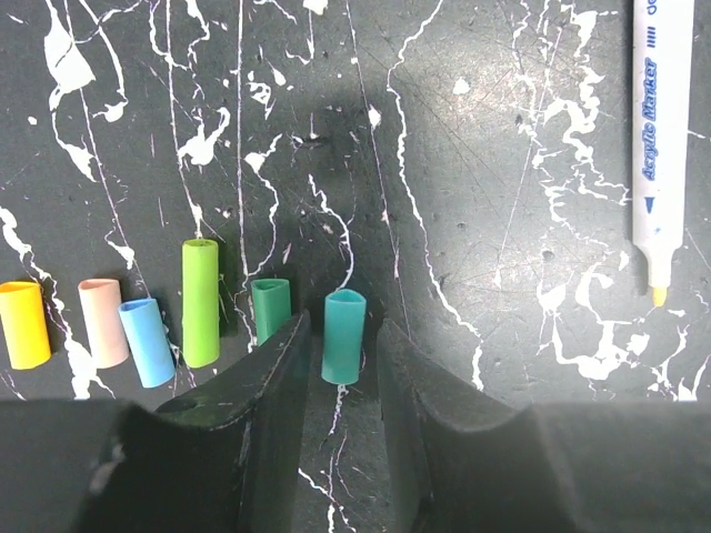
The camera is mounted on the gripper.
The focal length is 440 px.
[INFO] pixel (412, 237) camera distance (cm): 14.1
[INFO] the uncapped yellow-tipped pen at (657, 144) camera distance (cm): 12.0
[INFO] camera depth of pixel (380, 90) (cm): 12.9
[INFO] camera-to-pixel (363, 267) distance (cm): 14.6
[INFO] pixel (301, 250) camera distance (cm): 14.6
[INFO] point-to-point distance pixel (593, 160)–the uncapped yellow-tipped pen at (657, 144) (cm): 1.6
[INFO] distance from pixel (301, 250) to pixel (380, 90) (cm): 5.6
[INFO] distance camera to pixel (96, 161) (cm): 14.2
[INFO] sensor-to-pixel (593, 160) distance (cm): 13.0
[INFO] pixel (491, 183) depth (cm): 13.4
